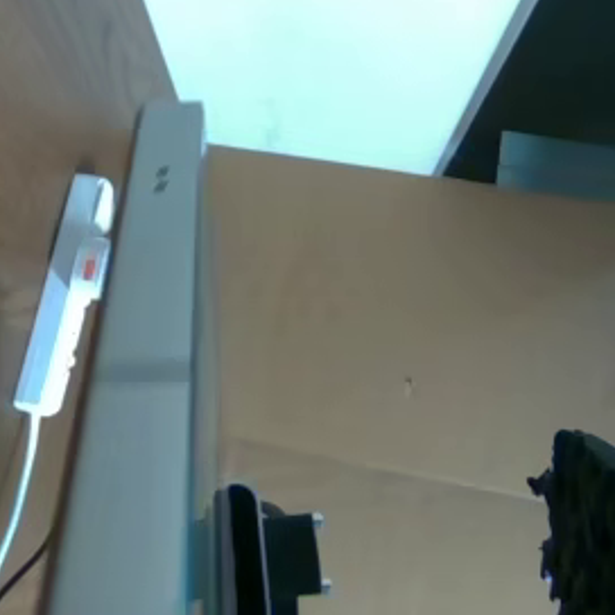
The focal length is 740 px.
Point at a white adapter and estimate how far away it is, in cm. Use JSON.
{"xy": [82, 245], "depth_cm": 62.1}
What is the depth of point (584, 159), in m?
1.019
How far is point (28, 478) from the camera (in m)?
0.646
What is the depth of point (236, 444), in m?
0.934
